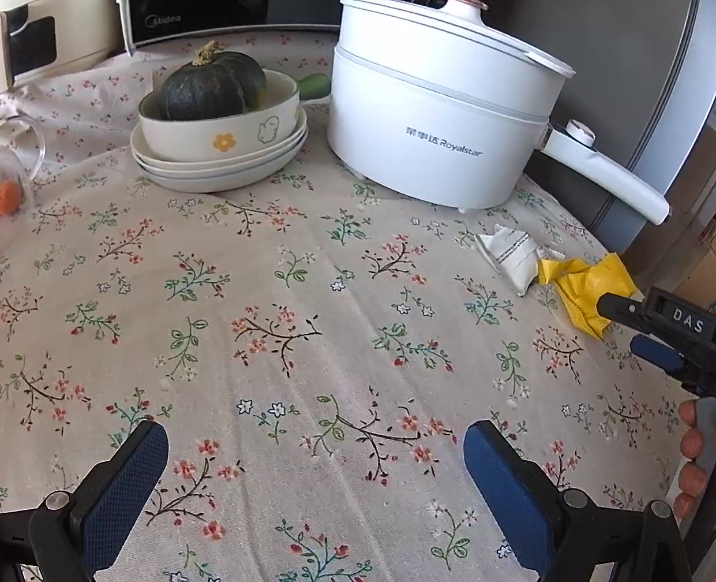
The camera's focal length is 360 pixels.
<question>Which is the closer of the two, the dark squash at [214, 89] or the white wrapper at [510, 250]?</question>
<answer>The dark squash</answer>
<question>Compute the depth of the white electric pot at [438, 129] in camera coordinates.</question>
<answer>25.0 cm</answer>
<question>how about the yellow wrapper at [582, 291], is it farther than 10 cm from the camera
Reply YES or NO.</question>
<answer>YES</answer>
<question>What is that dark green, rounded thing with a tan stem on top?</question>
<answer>A squash</answer>
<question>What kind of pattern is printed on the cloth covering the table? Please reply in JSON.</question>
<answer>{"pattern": "floral sprigs with small flowers and leaves"}</answer>
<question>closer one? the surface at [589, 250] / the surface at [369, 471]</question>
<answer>The surface at [369, 471]</answer>
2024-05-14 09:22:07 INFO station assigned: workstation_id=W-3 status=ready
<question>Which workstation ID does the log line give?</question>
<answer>The workstation ID is W-3.</answer>
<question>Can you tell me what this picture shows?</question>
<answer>A gripper's two blue-padded jaws reach over a cloth-covered table holding a white electric pot, a dark squash in a bowl on stacked dishes, and crumpled white and yellow wrappers, with part of another gripper and someone's fingers at the right.</answer>
